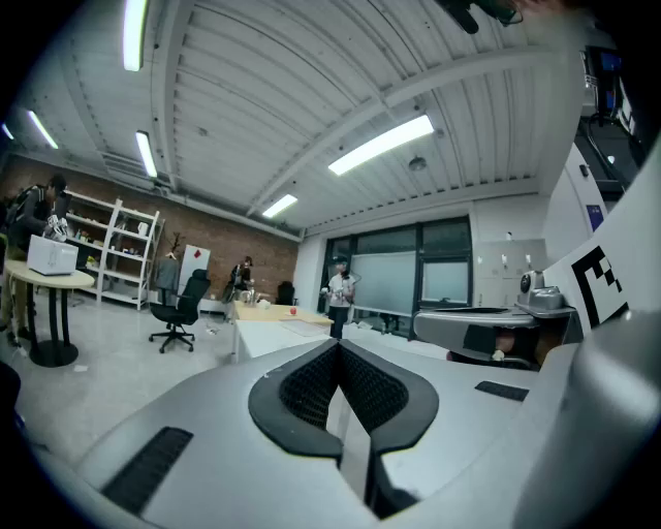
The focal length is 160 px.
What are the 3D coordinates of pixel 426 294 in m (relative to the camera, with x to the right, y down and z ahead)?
(1.596, 0.588, 2.499)

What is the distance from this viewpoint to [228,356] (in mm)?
1651

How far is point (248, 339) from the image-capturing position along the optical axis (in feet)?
2.516

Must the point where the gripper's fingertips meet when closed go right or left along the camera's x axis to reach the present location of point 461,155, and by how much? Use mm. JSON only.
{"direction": "right", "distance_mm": 1565}

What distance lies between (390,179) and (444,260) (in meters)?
1.643

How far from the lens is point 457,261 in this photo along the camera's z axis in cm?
224.0

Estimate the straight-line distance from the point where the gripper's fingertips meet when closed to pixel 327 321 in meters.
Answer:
1.690

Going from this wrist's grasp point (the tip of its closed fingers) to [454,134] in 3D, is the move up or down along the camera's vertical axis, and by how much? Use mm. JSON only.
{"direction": "up", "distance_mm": 1451}

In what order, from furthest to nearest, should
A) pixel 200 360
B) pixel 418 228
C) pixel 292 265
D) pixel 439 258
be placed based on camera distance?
pixel 292 265 > pixel 418 228 > pixel 439 258 > pixel 200 360

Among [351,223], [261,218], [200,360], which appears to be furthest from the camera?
[261,218]

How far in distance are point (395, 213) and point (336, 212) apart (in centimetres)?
138.0

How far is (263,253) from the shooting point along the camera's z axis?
426.9 centimetres

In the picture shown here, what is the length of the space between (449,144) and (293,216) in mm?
3659

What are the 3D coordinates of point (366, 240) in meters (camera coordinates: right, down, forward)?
(0.758, -0.521, 3.754)

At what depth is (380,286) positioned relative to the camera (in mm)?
3165

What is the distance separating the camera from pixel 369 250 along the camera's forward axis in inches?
142.76

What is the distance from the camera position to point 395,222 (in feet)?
9.889

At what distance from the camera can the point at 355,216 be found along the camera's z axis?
3.473 m

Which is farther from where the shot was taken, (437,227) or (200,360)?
(437,227)

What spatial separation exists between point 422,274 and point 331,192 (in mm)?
2262

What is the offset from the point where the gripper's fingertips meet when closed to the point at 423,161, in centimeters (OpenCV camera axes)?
(89.7, -107.2, 120.2)

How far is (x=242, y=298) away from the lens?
1.700 meters

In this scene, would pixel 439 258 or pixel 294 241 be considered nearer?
pixel 439 258

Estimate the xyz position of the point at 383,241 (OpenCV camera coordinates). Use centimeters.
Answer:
(108.6, -45.4, 340.0)

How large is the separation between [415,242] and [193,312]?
3.792 meters

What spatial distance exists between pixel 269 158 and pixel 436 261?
10.560 ft

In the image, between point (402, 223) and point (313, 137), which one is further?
point (402, 223)
